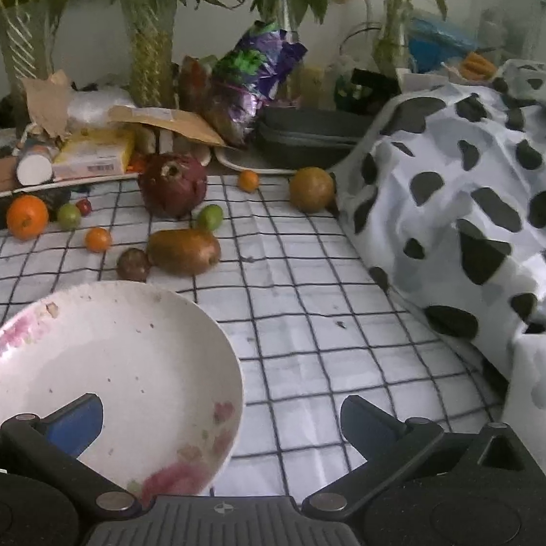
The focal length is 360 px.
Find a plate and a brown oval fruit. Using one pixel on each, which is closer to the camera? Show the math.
Plate: pixel (43, 375), depth: about 25.4 cm
Brown oval fruit: pixel (185, 251), depth: about 32.0 cm
Comparison: 25.4 < 32.0
Closer: plate
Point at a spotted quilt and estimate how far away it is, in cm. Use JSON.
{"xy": [494, 191], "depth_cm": 32.8}
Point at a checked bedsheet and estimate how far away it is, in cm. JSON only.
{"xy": [325, 322], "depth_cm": 30.3}
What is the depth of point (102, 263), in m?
0.356
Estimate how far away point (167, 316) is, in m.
0.280
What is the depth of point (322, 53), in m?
0.886
